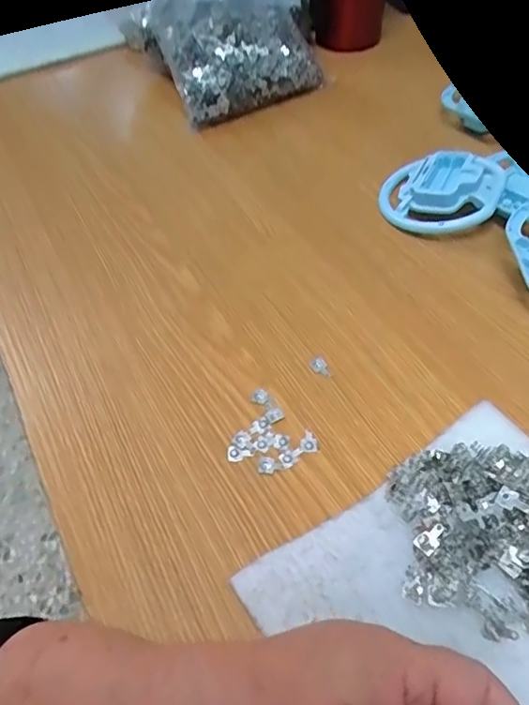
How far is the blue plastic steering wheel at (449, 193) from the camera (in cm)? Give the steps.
Edge pixels: (378, 193), (502, 193)
Actual span ~ 10.7 cm
Apparent span = 502 - 378 = 124 px
Focal length ~ 530 px
Distance from the camera = focal length * actual span / apparent span = 530 * 10.7 / 124 = 45.7 cm
